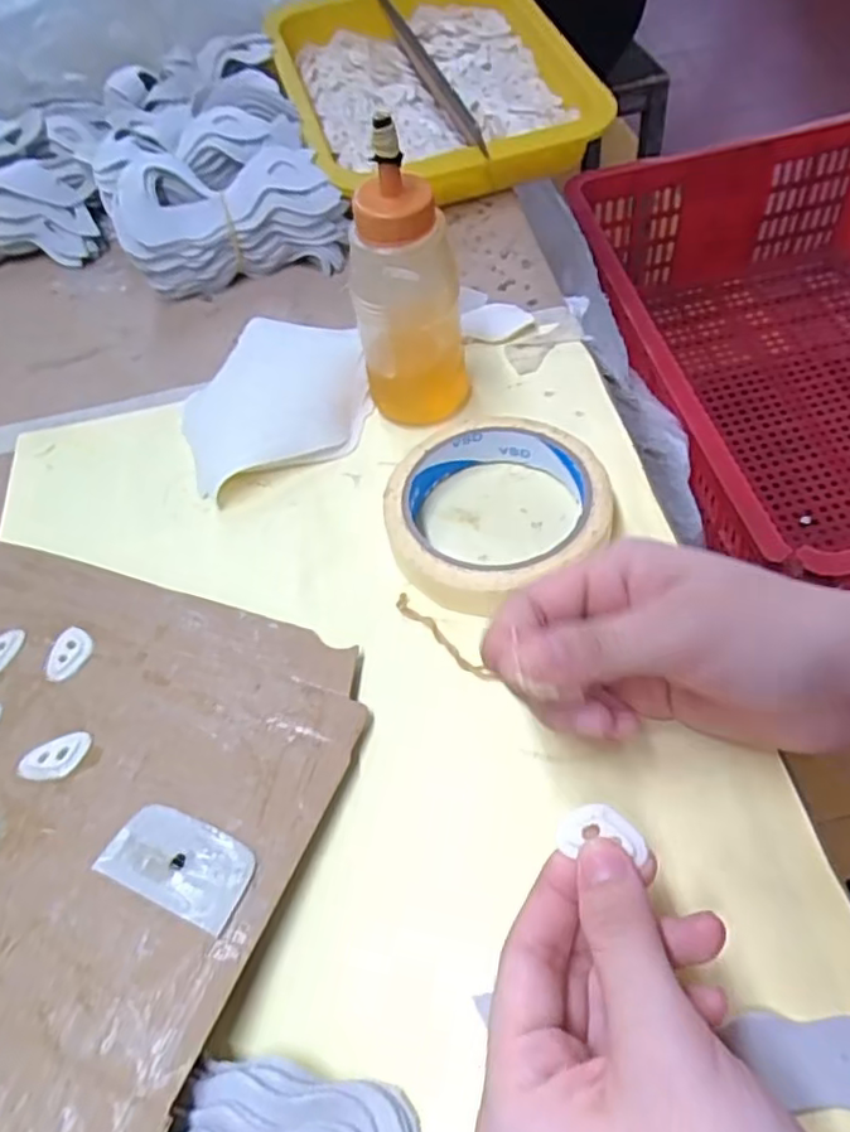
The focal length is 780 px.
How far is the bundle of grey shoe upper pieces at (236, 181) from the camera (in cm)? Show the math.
Opposite edges: (179, 51), (249, 276)
True span ≈ 16.2 cm
Span in the image = √((249 − 179)² + (276 − 51)²) = 236 px
Depth = focal length × true span / span in the image = 780 × 16.2 / 236 = 53.5 cm
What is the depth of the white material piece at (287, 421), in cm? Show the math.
Opposite edges: (182, 409), (370, 409)
True span ≈ 10.0 cm
Span in the image = 370 − 182 = 188 px
Depth = focal length × true span / span in the image = 780 × 10.0 / 188 = 41.5 cm
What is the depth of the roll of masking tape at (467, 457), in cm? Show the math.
Opposite edges: (399, 569), (589, 448)
True span ≈ 10.1 cm
Span in the image = √((589 − 399)² + (569 − 448)²) = 225 px
Depth = focal length × true span / span in the image = 780 × 10.1 / 225 = 35.0 cm
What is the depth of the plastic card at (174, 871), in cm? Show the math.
Opposite edges: (119, 830), (243, 898)
True span ≈ 4.8 cm
Span in the image = √((243 − 119)² + (898 − 830)²) = 141 px
Depth = focal length × true span / span in the image = 780 × 4.8 / 141 = 26.6 cm
